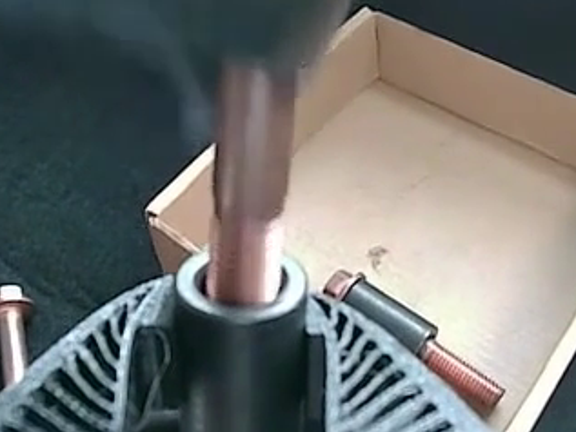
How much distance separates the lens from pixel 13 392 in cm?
10.1

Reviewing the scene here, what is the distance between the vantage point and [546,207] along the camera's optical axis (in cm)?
36.1

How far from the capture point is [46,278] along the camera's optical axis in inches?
13.56

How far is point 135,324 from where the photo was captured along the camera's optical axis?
0.387ft

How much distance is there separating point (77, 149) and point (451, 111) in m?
0.18

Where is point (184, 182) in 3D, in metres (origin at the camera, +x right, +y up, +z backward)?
(-0.041, 0.013, -0.323)

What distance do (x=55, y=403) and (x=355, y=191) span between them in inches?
10.91

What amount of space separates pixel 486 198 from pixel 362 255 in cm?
6.2

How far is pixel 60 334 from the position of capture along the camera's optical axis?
32.7 cm

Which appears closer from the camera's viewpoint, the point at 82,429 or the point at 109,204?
the point at 82,429

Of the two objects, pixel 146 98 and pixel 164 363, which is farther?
pixel 146 98

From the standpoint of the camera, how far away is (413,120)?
0.40 meters

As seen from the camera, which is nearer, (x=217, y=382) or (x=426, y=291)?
(x=217, y=382)

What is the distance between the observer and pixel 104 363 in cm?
10.9

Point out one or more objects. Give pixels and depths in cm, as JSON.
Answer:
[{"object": "upright sleeve", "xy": [244, 403], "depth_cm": 12.1}]

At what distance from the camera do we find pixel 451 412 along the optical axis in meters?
0.10

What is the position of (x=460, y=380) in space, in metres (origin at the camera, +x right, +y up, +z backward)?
(0.061, -0.058, -0.299)

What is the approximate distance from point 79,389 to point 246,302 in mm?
26
